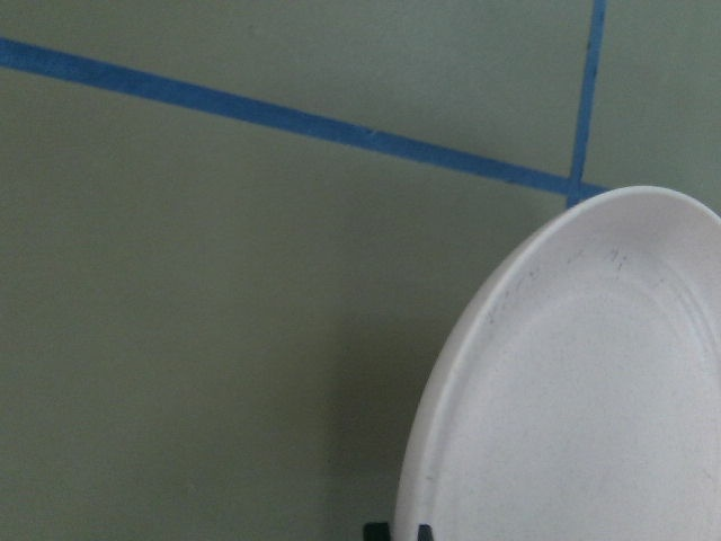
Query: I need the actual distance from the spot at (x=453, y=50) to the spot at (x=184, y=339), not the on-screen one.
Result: Around 188 millimetres, point to point.
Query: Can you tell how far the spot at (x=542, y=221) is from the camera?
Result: The camera is 291 millimetres from the spot at (x=542, y=221).
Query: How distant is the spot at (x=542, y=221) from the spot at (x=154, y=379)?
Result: It's about 213 millimetres.
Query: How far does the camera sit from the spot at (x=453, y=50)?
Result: Roughly 261 millimetres.
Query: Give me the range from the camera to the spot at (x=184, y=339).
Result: 216 millimetres from the camera.
